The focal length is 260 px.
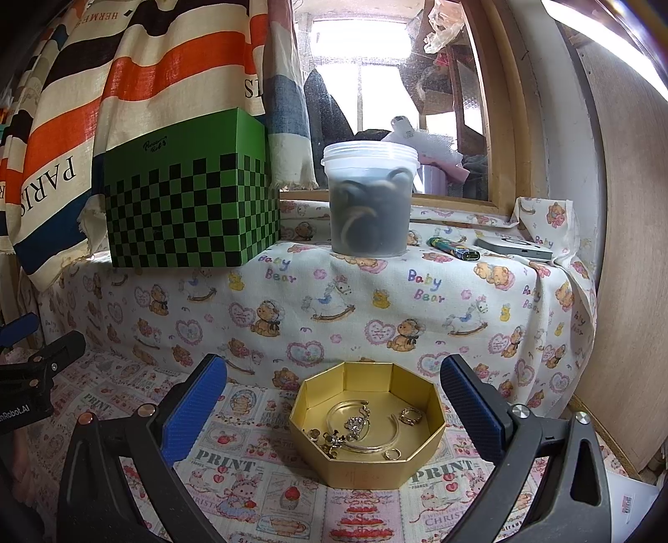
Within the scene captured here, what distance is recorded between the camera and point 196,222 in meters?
0.189

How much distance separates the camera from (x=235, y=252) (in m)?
0.197

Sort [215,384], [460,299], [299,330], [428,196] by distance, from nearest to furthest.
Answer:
[215,384] < [460,299] < [299,330] < [428,196]

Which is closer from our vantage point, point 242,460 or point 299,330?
point 242,460

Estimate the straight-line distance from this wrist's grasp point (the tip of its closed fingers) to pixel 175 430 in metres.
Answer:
0.088

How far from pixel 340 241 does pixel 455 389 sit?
17.9 centimetres

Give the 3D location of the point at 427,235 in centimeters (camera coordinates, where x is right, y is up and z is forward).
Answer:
(11.8, 5.8, 30.6)

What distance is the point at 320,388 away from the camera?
231 mm

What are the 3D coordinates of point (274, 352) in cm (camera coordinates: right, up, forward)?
(-6.0, -7.1, 24.5)

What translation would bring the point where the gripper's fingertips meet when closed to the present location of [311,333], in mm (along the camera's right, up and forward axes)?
(-23, -13, 109)

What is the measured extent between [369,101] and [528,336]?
1.960ft

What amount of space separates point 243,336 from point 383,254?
158mm

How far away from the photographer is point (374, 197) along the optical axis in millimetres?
215

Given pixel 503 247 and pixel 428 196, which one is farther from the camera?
pixel 428 196

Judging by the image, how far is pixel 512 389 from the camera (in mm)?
240

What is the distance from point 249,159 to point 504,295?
10.56 inches

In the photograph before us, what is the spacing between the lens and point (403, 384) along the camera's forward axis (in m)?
0.234

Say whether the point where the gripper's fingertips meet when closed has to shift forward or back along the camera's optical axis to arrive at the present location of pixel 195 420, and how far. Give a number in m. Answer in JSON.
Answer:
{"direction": "back", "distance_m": 0.060}

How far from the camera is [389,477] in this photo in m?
0.134

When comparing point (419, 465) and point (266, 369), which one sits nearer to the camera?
point (419, 465)

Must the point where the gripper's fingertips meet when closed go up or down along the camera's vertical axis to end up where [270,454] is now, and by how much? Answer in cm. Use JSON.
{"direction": "down", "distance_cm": 10.6}

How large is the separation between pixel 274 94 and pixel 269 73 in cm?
3.0

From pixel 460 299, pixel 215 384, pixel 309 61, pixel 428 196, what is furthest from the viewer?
pixel 309 61

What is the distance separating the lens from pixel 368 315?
0.231m

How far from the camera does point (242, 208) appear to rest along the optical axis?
194 millimetres

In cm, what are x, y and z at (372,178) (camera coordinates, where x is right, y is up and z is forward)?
(3.3, 8.9, 20.7)

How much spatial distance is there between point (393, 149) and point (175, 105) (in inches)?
12.14
